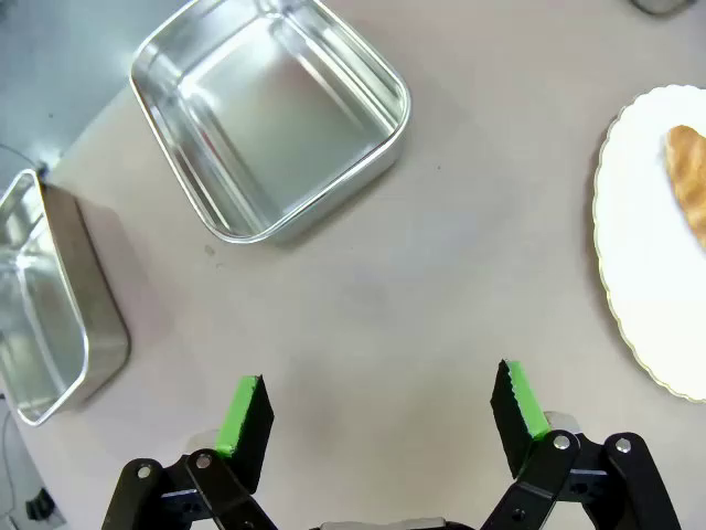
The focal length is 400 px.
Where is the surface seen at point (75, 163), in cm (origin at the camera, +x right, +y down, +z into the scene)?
(-24.9, -9.6, 28.9)

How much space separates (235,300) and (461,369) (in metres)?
0.148

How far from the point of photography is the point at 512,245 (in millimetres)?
226

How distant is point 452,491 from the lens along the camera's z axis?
220 mm

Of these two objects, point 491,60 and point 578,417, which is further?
point 491,60

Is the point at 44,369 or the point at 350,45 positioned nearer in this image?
the point at 350,45

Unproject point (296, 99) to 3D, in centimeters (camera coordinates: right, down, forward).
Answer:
(-3.9, -11.7, 25.6)

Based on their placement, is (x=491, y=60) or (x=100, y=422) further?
(x=100, y=422)

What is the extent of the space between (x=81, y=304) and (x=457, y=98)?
281 mm

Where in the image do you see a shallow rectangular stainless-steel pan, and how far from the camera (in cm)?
(270, 112), 25.9 cm

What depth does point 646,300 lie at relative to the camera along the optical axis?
0.198m

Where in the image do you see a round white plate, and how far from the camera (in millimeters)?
(640, 222), 203 millimeters

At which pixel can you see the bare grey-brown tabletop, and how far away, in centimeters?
(365, 287), 23.9 centimeters

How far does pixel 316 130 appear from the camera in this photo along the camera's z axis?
0.252 m

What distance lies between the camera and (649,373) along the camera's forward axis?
0.204m

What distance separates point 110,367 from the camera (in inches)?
9.75

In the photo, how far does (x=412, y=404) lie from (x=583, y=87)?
240mm

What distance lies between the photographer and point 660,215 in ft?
0.662

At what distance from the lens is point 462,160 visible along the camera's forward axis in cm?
23.5

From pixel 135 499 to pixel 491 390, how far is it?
7.88 inches
